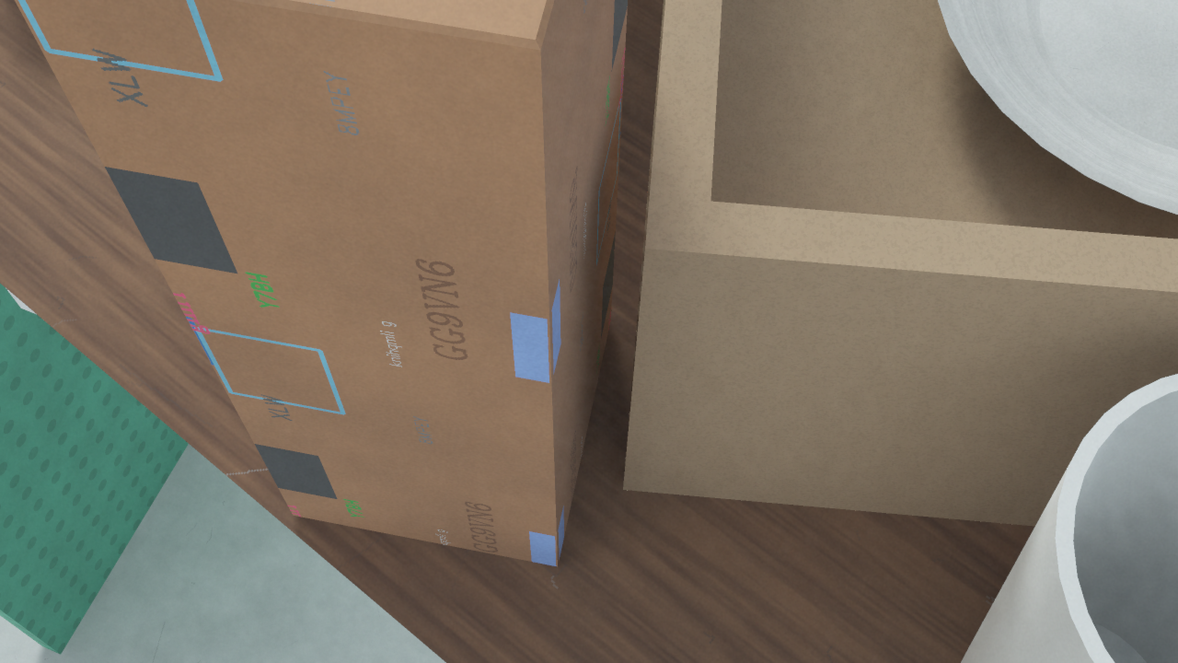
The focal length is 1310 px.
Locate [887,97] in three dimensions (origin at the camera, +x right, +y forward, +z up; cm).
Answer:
(9.2, 40.2, 7.2)

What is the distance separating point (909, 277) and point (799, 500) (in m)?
0.114

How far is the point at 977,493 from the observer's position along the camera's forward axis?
0.325 m

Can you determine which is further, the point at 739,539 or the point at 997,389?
the point at 739,539

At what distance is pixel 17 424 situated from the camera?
1.028 meters

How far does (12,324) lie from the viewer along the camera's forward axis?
977 millimetres

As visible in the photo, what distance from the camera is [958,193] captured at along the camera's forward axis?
38.6cm

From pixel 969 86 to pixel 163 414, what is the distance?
0.845 feet

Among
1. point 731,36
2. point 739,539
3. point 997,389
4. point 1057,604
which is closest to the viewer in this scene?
point 1057,604

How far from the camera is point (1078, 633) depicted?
21.4 centimetres

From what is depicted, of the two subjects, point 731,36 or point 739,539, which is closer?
point 739,539

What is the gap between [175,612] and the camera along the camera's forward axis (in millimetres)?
1251

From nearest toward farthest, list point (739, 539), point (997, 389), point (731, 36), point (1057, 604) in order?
1. point (1057, 604)
2. point (997, 389)
3. point (739, 539)
4. point (731, 36)

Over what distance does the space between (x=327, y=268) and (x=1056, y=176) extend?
0.253 m

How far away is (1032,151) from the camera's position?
0.393m

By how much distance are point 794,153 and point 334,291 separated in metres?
0.204

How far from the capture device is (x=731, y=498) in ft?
1.124

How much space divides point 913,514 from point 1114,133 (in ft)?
0.438

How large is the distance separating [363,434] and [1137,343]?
157 mm

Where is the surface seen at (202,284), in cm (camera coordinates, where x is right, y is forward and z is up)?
(-6.8, 23.2, 0.8)

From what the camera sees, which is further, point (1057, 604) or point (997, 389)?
point (997, 389)

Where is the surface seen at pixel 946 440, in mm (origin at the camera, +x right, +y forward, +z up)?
(82, 299, -25)

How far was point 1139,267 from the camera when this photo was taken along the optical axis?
23.7cm
